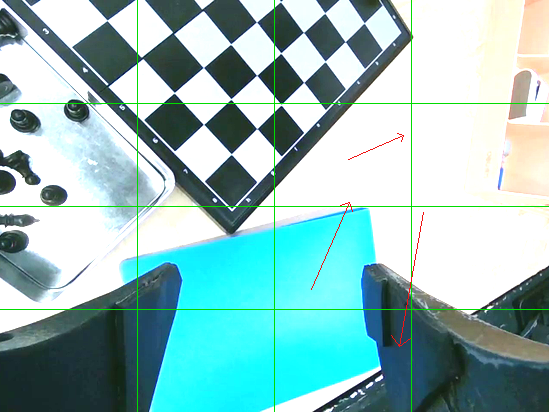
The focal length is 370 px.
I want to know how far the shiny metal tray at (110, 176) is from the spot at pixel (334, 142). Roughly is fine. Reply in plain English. Around 20 centimeters, point to point.
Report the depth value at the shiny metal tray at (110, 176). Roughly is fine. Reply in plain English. Maybe 28 centimeters.
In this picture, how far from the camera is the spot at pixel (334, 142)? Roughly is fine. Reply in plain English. Its depth is about 36 centimeters.
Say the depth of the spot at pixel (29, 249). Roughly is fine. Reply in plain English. 26 centimeters, roughly.
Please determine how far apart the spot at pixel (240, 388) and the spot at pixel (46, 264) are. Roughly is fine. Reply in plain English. Around 18 centimeters.
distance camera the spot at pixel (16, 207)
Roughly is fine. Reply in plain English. About 26 centimeters.
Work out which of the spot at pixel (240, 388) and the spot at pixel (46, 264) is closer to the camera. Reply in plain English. The spot at pixel (46, 264) is in front.
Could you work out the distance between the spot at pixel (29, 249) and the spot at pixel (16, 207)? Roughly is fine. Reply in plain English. My estimate is 3 centimeters.
